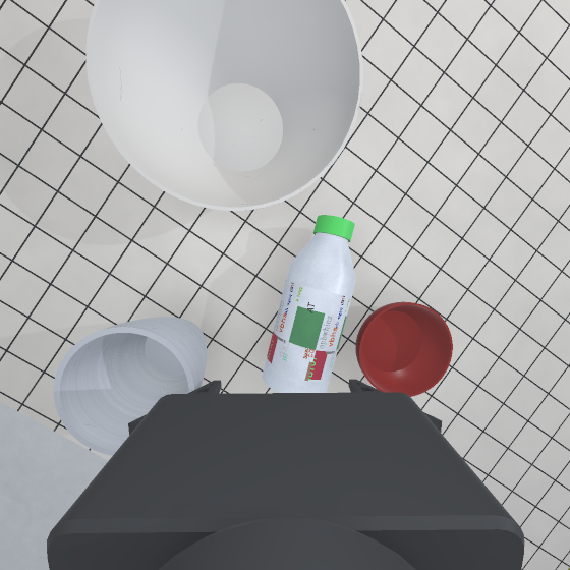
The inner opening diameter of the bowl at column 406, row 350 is 8 centimetres.
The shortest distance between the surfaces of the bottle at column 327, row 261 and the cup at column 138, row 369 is 4 centimetres.
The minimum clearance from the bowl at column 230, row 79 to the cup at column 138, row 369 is 8 centimetres.
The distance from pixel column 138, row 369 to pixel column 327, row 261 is 17 centimetres.
